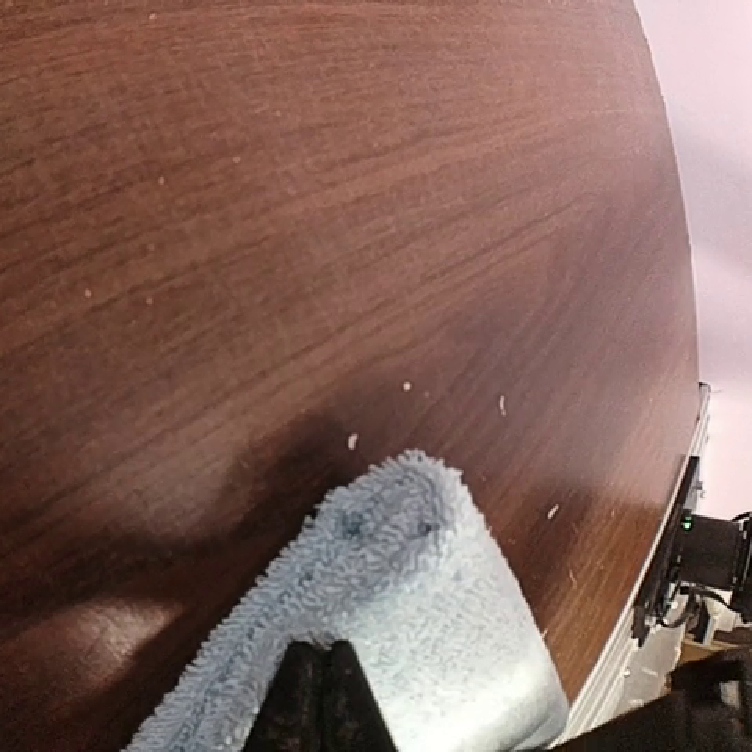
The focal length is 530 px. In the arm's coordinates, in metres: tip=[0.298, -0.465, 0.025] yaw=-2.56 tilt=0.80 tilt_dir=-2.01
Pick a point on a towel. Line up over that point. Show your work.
Towel: pixel (397, 571)
Where the gripper would land: (270, 635)
Error right in the picture ≈ 0.015 m
Error up in the picture ≈ 0.018 m
Picture right, in the arm's axes = (cos(yaw), sin(yaw)) = (cos(-2.56), sin(-2.56)) = (-0.836, -0.549)
Picture up, in the arm's axes = (-sin(yaw), cos(yaw)) = (0.549, -0.836)
Move = error right · picture right + error up · picture up = 0.015 · (-0.836, -0.549) + 0.018 · (0.549, -0.836) = (-0.003, -0.023) m
New position = tip + move = (0.298, -0.465) + (-0.003, -0.023) = (0.295, -0.488) m
Distance to move = √((-0.003)² + (-0.023)²) = 0.023 m
Lined up before moving (within 0.02 m)? 0.023 ≥ 0.02, so no
